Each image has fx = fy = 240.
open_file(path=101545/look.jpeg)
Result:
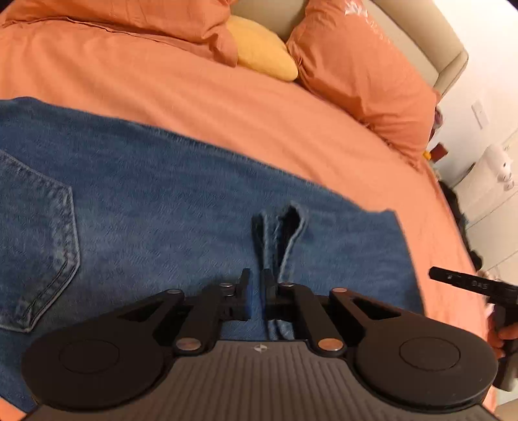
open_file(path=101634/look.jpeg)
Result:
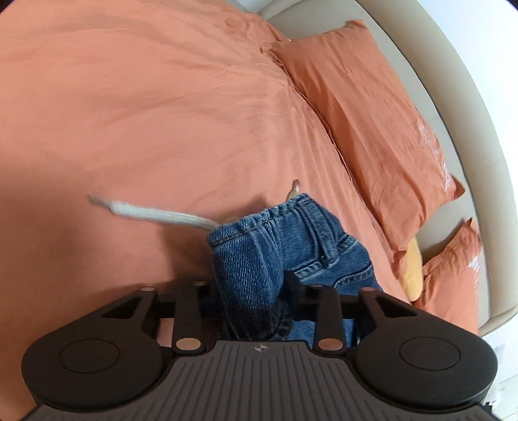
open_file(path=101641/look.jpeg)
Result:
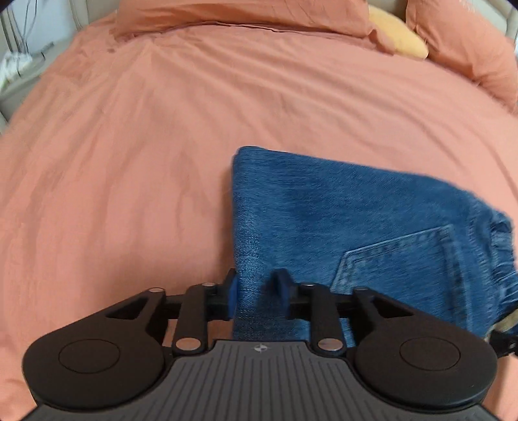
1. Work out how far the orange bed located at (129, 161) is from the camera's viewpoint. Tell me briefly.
24 cm, roughly.
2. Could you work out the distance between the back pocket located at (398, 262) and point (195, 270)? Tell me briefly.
It's about 17 cm.
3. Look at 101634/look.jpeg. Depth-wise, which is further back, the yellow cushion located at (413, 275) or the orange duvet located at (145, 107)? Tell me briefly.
The yellow cushion is further.
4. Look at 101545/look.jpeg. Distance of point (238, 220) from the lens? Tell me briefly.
22 cm, roughly.
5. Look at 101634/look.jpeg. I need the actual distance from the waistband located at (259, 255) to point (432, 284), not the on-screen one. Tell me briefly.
83 cm
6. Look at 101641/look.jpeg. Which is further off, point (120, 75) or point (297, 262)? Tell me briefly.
The farther one is point (120, 75).
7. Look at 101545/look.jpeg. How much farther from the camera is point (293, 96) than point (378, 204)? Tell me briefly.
Depth difference is 7 cm.
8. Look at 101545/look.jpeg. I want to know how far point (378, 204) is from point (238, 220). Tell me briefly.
roughly 30 cm
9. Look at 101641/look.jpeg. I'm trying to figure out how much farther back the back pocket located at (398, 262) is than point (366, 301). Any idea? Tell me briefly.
The gap is 8 cm.
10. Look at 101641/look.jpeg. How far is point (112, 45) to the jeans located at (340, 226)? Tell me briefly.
Somewhere around 65 cm.
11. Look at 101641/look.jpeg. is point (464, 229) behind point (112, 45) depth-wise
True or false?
false
